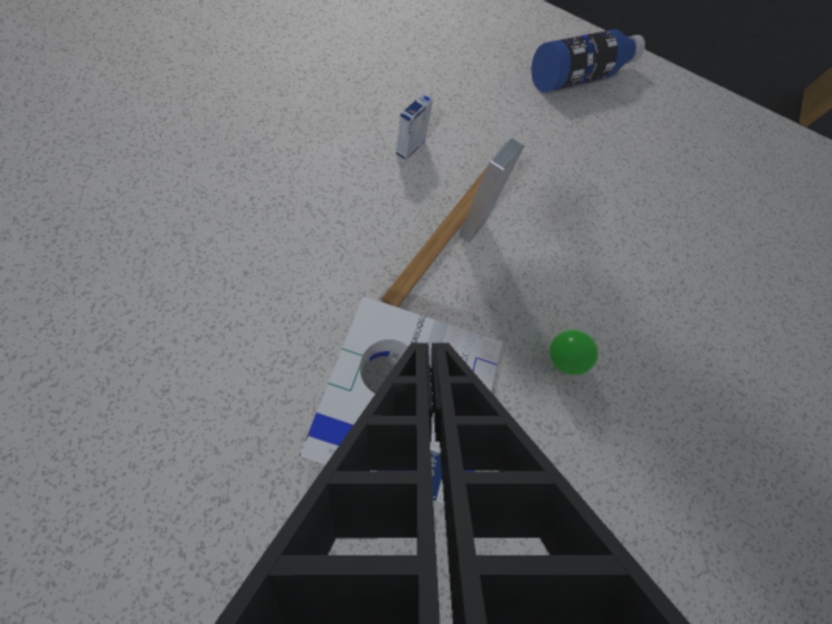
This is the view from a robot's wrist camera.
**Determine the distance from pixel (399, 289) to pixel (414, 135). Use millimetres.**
approximately 169 mm

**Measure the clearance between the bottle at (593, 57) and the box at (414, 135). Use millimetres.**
approximately 181 mm

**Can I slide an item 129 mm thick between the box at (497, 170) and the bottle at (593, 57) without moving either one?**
yes

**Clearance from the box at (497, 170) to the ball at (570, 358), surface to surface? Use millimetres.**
approximately 124 mm

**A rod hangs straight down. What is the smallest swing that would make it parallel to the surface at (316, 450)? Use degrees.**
approximately 90 deg

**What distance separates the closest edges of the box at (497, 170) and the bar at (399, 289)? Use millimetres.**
approximately 4 mm

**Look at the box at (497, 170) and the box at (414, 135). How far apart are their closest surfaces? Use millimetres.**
approximately 99 mm

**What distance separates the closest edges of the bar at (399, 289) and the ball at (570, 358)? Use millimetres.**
approximately 132 mm

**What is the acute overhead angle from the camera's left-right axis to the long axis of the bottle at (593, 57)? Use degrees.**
approximately 25 deg

